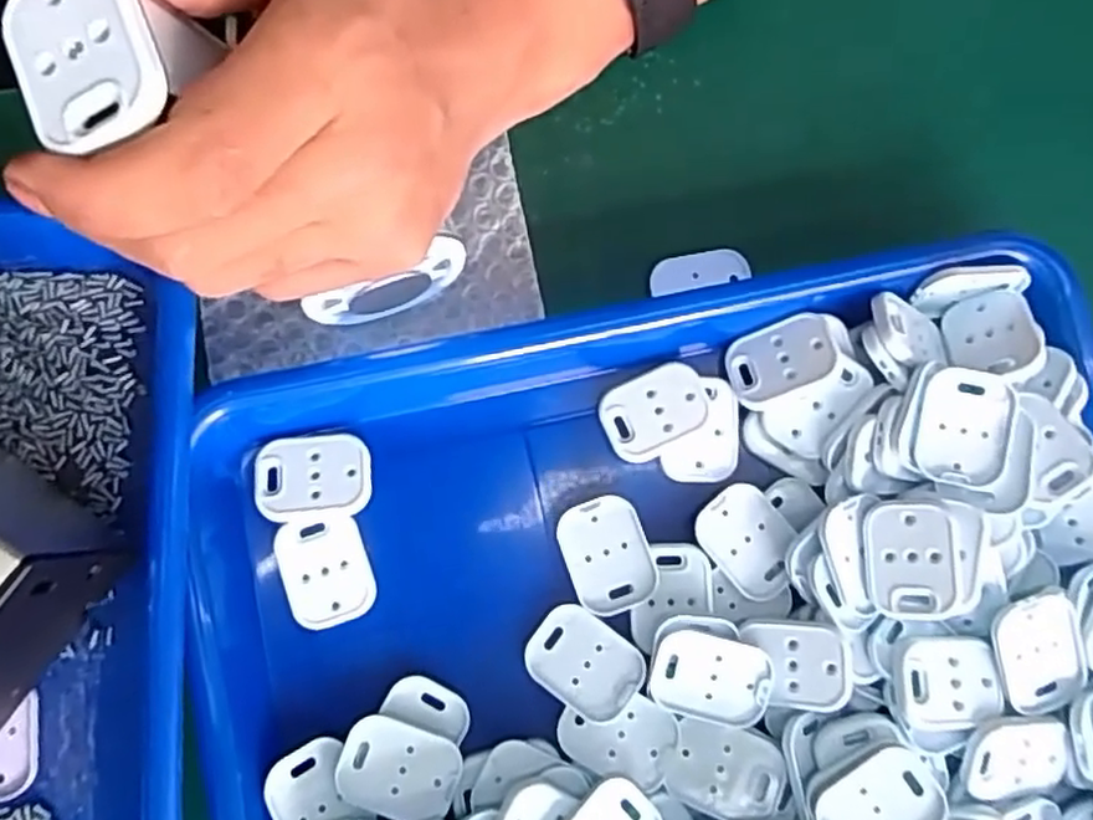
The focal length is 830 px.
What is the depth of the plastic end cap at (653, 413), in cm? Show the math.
Opposite edges: (606, 436), (704, 389)
Physical span ≈ 4.0 cm
Span in the image = √((704 − 606)² + (436 − 389)²) = 109 px
Depth = focal length × physical span ÷ span in the image = 830 × 4.0 ÷ 109 = 30.5 cm
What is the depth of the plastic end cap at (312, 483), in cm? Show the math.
Opposite edges: (253, 478), (371, 478)
Physical span ≈ 4.2 cm
Span in the image = 371 − 253 = 118 px
Depth = focal length × physical span ÷ span in the image = 830 × 4.2 ÷ 118 = 29.5 cm
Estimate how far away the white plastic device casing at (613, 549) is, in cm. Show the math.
Opposite edges: (587, 501), (627, 610)
Physical span ≈ 4.2 cm
Span in the image = √((627 − 587)² + (610 − 501)²) = 116 px
Depth = focal length × physical span ÷ span in the image = 830 × 4.2 ÷ 116 = 30.1 cm
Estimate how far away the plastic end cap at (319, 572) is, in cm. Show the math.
Opposite edges: (308, 519), (339, 624)
Physical span ≈ 3.9 cm
Span in the image = √((339 − 308)² + (624 − 519)²) = 109 px
Depth = focal length × physical span ÷ span in the image = 830 × 3.9 ÷ 109 = 29.7 cm
